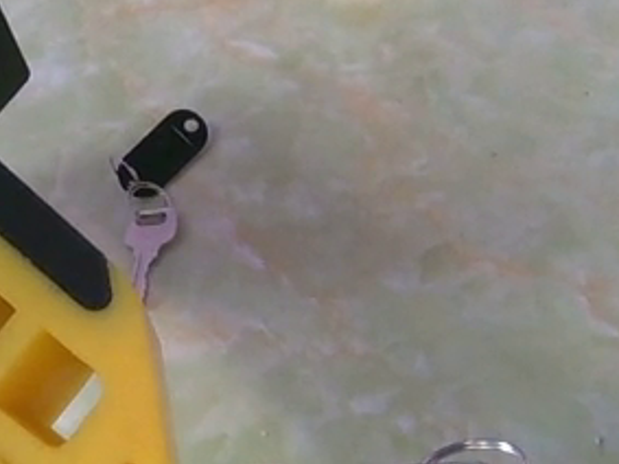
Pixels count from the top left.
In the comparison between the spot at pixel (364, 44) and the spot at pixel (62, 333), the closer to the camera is the spot at pixel (62, 333).
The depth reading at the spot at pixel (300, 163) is 0.382 m.
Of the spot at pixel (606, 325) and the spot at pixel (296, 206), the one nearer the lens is the spot at pixel (606, 325).
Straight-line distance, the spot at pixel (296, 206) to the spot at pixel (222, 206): 0.033 m.
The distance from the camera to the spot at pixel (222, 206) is 0.374 m.
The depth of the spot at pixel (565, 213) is 0.348 m.
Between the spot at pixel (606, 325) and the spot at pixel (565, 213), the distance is 0.051 m.
